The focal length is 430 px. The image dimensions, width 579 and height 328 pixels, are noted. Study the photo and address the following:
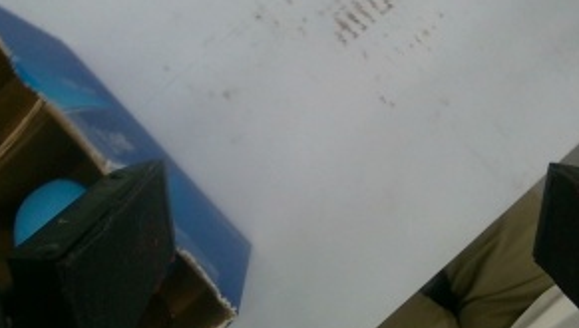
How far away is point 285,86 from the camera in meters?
0.395

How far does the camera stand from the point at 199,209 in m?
0.349

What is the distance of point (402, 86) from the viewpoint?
0.402m

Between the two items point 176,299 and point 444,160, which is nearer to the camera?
point 176,299

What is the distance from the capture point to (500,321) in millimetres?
531

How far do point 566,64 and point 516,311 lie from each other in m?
0.305

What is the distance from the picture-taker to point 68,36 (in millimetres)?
383

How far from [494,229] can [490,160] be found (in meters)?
0.182

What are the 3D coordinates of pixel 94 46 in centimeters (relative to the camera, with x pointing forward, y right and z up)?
(38.4, -17.1, 10.3)

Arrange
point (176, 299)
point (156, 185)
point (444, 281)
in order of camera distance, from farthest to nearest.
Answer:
point (444, 281), point (176, 299), point (156, 185)

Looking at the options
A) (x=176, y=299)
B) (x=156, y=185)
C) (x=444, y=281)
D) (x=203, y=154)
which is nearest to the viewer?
(x=156, y=185)

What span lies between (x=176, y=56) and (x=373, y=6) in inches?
7.34

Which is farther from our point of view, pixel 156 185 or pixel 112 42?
pixel 112 42

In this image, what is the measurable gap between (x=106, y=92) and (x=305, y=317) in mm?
266

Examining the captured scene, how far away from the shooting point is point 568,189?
0.277 feet

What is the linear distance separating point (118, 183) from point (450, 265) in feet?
2.003

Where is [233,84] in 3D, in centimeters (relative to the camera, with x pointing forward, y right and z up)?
(39.2, -5.0, 7.2)

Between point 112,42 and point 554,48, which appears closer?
point 112,42

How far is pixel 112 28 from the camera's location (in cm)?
38.5

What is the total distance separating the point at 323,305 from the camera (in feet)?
1.333

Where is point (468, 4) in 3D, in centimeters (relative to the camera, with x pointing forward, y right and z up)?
(40.4, 17.3, 15.4)

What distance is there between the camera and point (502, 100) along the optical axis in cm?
41.0

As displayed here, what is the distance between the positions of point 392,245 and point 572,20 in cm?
28.9
